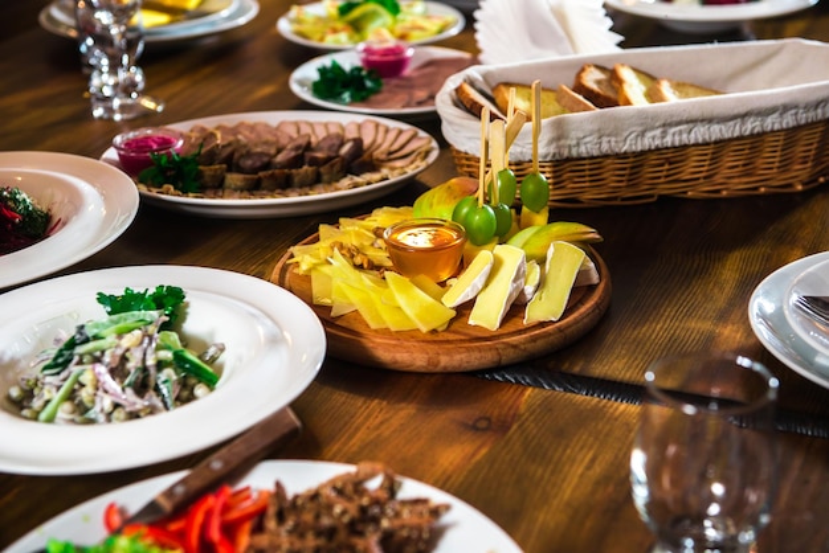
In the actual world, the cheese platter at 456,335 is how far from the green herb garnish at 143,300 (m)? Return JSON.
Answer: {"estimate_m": 0.23}
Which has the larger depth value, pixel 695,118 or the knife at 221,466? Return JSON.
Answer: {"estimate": "pixel 695,118"}
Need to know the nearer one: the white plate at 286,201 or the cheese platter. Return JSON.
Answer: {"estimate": "cheese platter"}
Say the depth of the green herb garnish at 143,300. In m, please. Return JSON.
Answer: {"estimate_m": 1.18}
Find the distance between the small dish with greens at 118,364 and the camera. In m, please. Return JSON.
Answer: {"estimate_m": 1.11}
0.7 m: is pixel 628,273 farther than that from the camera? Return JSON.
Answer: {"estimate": true}
